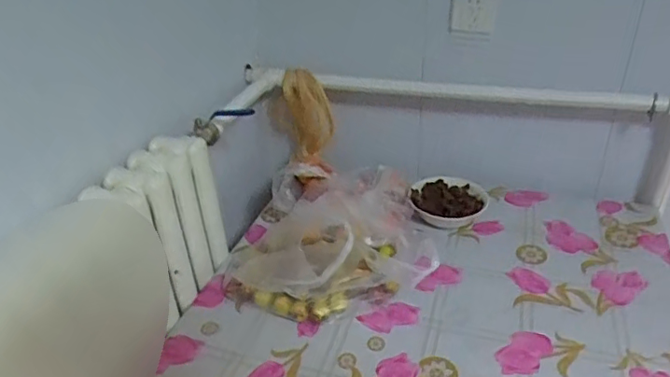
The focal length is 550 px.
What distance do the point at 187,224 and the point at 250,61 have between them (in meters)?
0.494

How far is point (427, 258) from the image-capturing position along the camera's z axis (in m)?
1.004

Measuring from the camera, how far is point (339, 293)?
877 millimetres

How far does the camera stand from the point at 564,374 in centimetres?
78.6

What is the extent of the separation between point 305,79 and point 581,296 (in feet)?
2.372

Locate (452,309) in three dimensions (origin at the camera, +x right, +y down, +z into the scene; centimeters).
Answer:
(19.0, 19.6, 88.9)

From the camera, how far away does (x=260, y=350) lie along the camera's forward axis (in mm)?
858

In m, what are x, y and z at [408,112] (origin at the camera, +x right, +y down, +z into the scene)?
(0.176, -0.183, 1.317)

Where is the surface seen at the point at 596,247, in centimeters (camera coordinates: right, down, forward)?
(47.6, 10.8, 99.7)

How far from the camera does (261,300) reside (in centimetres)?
90.7

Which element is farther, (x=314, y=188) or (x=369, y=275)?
(x=314, y=188)

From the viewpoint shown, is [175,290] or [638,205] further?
[638,205]

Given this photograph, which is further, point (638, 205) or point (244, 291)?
point (638, 205)

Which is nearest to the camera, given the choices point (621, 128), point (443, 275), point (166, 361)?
point (166, 361)

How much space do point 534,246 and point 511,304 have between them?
165mm

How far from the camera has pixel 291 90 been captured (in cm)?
128.4

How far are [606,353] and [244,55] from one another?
945 millimetres

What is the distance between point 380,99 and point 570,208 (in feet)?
1.541

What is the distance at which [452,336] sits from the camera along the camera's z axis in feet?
2.777

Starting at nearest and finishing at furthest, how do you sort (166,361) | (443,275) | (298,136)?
1. (166,361)
2. (443,275)
3. (298,136)

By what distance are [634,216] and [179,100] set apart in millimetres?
1111

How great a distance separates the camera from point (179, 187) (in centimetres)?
91.5

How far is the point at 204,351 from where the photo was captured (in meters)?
0.858
